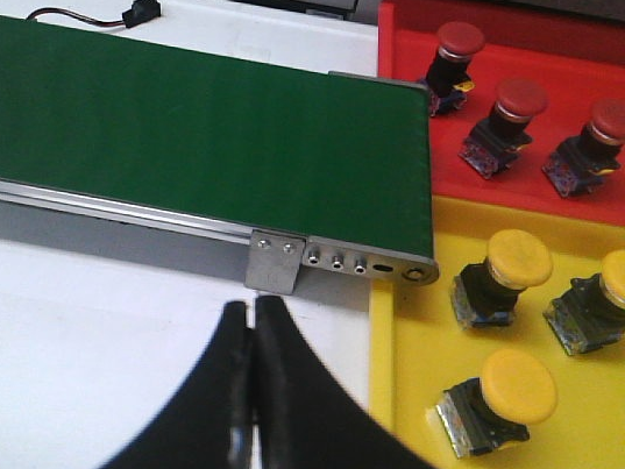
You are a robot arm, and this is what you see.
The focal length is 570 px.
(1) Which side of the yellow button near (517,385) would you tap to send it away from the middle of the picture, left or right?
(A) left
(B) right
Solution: A
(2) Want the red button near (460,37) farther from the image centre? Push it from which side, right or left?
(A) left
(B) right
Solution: A
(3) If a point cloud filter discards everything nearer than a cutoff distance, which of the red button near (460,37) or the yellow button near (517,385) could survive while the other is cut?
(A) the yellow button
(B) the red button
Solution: B
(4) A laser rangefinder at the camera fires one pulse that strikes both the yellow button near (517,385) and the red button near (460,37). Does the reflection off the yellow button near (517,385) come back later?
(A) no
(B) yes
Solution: A
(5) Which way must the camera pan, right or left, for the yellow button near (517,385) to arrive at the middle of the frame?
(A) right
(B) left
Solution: A
